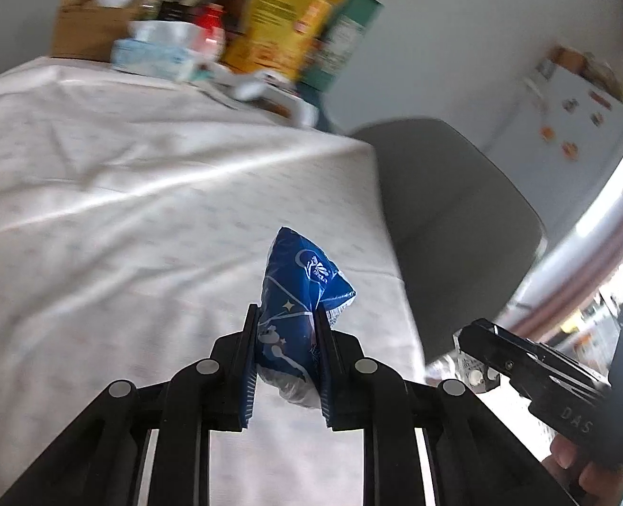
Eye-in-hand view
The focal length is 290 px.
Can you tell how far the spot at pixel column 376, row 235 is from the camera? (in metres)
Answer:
0.361 m from the camera.
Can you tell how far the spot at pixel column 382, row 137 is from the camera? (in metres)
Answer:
0.561 m from the camera.
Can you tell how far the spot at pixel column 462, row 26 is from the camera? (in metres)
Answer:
0.676 m from the camera.
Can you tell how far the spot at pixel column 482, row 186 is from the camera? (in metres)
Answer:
0.483 m from the camera.
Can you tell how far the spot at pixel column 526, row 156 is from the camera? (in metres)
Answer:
0.822 m from the camera.
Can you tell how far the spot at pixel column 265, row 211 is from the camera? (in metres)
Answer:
0.283 m from the camera.
